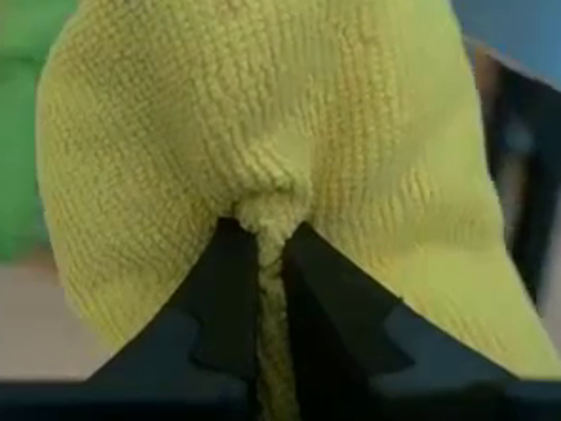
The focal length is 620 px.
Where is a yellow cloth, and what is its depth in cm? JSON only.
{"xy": [257, 88], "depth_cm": 9.6}
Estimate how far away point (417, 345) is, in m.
0.062
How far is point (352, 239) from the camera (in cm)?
10.5
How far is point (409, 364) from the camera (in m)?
0.059
